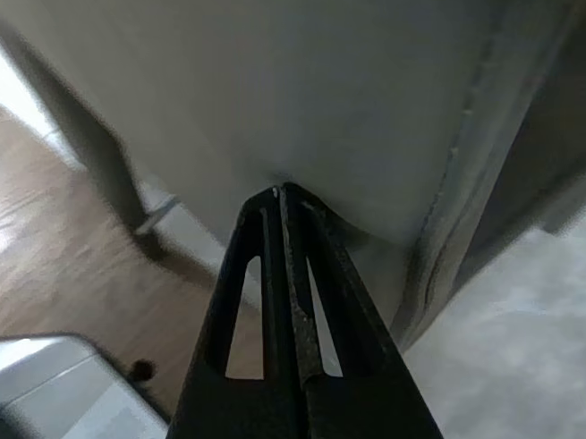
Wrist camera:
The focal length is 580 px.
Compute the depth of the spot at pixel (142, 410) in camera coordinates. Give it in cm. 52.3 cm.
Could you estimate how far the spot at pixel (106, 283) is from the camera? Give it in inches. 31.5 in.
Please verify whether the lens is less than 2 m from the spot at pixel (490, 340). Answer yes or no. Yes.
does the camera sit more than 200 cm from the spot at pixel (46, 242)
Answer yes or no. No.
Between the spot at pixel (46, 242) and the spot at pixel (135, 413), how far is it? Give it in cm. 40.6 cm.
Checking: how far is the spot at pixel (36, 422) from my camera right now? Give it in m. 0.535 m.
